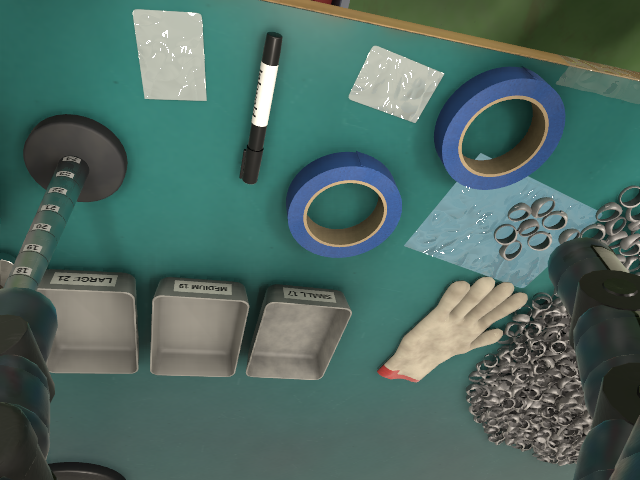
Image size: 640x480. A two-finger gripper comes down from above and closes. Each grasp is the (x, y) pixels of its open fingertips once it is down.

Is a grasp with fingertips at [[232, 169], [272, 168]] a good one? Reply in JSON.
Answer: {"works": false, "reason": "off_balance"}

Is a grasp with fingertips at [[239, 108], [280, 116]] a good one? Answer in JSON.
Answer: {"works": true}

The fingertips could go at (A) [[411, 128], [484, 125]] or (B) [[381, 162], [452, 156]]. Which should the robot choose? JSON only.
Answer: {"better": "A", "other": "finger_hits_object"}

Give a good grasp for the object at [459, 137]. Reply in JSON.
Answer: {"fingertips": [[436, 173], [472, 145]]}

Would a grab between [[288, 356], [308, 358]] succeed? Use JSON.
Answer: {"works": false, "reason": "too_narrow"}

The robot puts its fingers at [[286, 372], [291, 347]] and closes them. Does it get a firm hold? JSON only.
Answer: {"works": true}

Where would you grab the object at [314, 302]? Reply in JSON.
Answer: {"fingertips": [[313, 331], [344, 337]]}

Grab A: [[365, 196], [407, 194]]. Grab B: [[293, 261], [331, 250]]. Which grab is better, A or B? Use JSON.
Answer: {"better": "A", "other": "finger_hits_object"}

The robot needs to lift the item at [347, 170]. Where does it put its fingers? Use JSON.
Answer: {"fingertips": [[277, 220], [318, 209]]}

